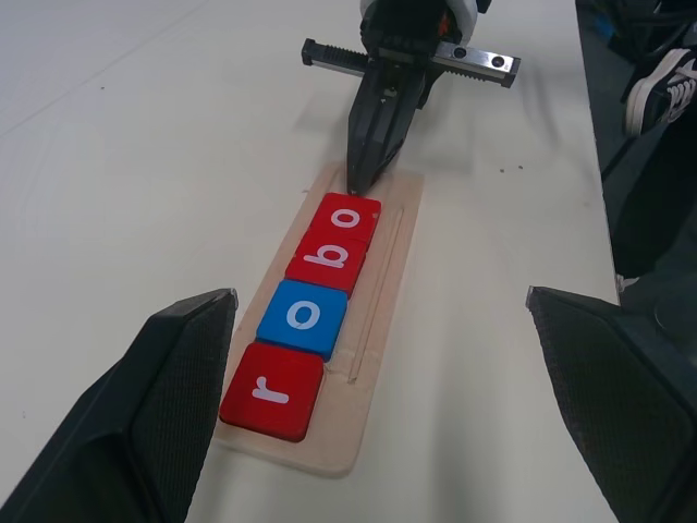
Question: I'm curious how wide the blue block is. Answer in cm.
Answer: 3.1

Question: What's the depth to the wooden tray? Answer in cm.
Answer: 14.8

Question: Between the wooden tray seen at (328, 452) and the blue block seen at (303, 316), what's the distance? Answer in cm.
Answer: 5.4

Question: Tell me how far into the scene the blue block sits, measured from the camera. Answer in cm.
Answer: 17.7

